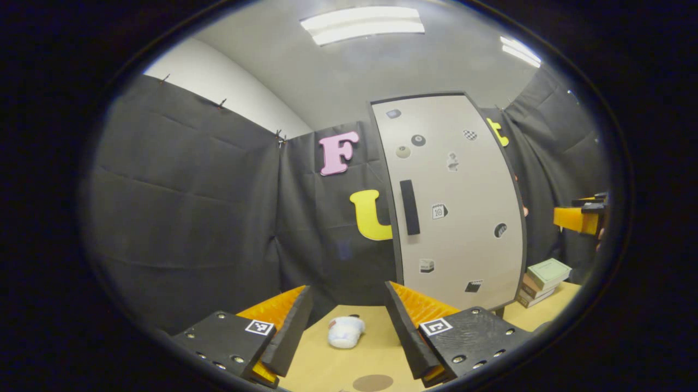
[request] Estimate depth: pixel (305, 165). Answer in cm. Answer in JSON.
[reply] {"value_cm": 121.1}
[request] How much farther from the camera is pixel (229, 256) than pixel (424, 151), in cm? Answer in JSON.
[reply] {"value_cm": 25.4}
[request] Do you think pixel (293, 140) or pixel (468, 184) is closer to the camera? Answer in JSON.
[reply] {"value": "pixel (468, 184)"}
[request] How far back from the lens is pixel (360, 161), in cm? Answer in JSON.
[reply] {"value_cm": 111.4}
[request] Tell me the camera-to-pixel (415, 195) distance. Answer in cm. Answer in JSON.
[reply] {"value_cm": 43.7}
